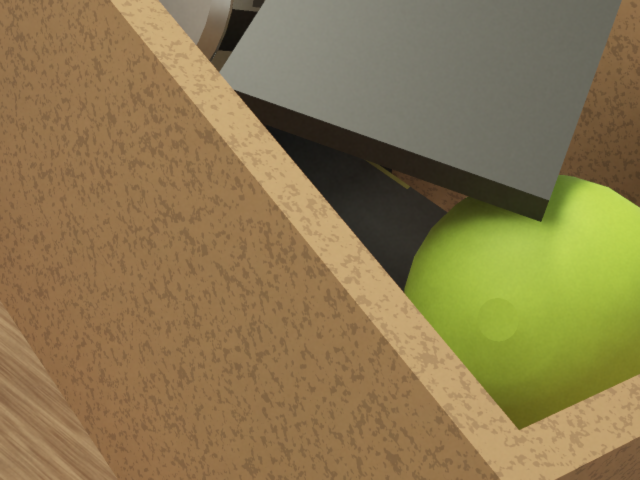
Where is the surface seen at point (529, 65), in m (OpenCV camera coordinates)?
(0.060, -0.050, 0.400)

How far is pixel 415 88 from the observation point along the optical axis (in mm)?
389

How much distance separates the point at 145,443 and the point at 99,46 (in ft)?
0.34

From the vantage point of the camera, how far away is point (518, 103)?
39.0cm

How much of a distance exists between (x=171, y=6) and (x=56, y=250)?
9.1 cm

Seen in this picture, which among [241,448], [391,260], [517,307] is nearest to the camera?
[241,448]

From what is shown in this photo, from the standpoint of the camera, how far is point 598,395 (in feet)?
0.96

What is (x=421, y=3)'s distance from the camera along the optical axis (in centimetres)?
41.2

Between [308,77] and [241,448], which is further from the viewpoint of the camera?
[308,77]

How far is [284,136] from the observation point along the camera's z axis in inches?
18.72

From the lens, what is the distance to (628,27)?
0.45 metres

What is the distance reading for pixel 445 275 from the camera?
381mm

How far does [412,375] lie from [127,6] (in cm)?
11.7

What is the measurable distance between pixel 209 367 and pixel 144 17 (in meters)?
0.08

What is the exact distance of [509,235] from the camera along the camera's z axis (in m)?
0.37

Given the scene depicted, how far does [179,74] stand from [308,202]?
45mm

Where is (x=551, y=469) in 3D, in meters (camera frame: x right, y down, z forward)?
(0.045, 0.045, 0.273)

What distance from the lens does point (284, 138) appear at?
1.558ft

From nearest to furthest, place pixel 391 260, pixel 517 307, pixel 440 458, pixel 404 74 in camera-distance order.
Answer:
pixel 440 458, pixel 517 307, pixel 404 74, pixel 391 260

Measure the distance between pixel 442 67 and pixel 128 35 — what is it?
10.3 cm

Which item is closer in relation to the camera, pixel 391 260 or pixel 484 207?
pixel 484 207

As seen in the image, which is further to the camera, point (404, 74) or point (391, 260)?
point (391, 260)

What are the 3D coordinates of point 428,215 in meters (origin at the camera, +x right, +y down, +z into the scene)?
(0.036, -0.008, 0.471)
